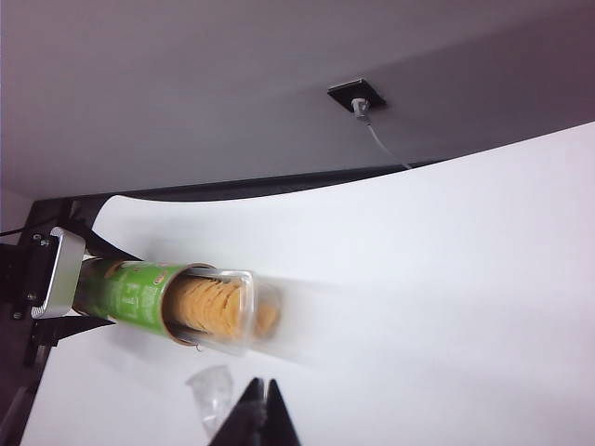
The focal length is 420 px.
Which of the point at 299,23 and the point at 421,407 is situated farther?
the point at 299,23

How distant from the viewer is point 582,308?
0.218 m

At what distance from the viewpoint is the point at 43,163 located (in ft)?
6.276

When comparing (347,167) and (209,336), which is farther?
(347,167)

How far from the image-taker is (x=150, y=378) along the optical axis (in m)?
0.442

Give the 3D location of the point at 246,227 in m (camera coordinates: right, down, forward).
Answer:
(-0.056, 0.006, 0.424)

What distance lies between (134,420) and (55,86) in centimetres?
97.6

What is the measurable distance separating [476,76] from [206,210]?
1.683ft

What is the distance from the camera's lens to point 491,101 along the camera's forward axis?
0.773 metres

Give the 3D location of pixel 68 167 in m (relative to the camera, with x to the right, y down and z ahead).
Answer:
(-1.064, -0.245, 1.928)

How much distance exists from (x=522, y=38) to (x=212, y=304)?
575 millimetres

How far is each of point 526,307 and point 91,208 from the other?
2.522 metres

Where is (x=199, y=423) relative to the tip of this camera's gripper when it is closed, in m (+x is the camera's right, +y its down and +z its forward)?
(-0.081, 0.139, 0.275)

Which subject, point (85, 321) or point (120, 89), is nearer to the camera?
point (85, 321)

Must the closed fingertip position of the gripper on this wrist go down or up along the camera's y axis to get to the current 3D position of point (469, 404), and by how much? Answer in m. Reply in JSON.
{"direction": "down", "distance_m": 0.066}

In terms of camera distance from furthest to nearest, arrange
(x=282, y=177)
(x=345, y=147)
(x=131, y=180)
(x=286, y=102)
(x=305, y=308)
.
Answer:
(x=131, y=180) → (x=282, y=177) → (x=345, y=147) → (x=286, y=102) → (x=305, y=308)

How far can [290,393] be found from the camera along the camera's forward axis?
1.054ft

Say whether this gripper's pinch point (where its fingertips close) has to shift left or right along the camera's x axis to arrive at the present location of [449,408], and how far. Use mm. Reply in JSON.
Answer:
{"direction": "right", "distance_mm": 93}

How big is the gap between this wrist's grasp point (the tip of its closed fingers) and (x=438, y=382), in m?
0.191

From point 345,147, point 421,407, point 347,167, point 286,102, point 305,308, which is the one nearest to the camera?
point 421,407

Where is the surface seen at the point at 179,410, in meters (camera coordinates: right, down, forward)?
(-0.114, 0.175, 0.394)

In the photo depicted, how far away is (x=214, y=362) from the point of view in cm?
38.7

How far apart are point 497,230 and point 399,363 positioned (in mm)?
104

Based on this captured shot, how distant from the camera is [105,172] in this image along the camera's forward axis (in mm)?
1878

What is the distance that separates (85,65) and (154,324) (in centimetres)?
82.6

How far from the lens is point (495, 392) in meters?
0.232

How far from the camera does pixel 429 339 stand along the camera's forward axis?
0.266 meters
